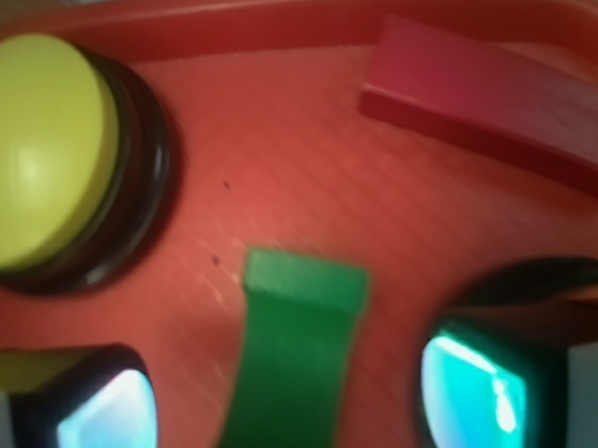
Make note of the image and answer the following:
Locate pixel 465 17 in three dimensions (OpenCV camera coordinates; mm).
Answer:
(58, -71, 120)

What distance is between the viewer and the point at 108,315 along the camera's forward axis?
11.5cm

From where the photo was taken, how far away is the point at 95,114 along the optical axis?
3.76 inches

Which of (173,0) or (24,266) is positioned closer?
(24,266)

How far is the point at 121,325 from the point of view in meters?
0.114

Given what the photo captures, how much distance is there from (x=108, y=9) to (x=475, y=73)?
12.6 cm

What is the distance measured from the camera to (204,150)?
4.85 inches

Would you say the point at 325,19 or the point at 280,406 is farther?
the point at 325,19

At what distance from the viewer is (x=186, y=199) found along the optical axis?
0.121 meters

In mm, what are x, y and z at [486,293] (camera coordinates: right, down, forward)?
(55, 20, 103)

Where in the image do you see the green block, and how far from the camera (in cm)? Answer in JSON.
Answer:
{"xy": [291, 369], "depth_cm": 9.6}

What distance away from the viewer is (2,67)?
9.9 cm

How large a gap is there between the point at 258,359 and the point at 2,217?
0.081 metres

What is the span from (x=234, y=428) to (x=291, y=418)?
15mm

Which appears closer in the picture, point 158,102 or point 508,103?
point 508,103

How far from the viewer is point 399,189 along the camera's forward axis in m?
0.116

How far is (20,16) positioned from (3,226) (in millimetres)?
91

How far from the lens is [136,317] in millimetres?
115
